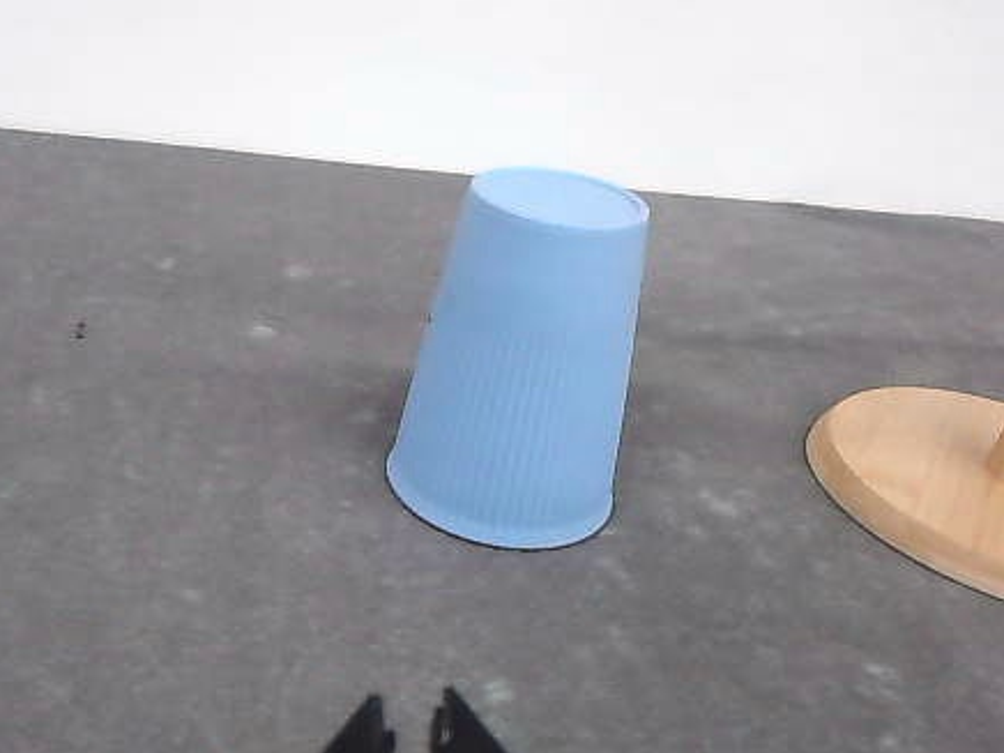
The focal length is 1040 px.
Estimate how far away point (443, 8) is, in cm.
66.8
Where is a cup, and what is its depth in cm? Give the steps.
Pixel: (503, 457)
Edges: (491, 545), (541, 169)
Apparent span = √((541 - 491)² + (545 - 169)²) = 379 px
True span ≈ 12.7 cm
Depth = focal length × true span / apparent span = 1040 × 12.7 / 379 = 34.8 cm
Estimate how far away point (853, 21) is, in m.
0.705
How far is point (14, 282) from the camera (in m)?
0.486
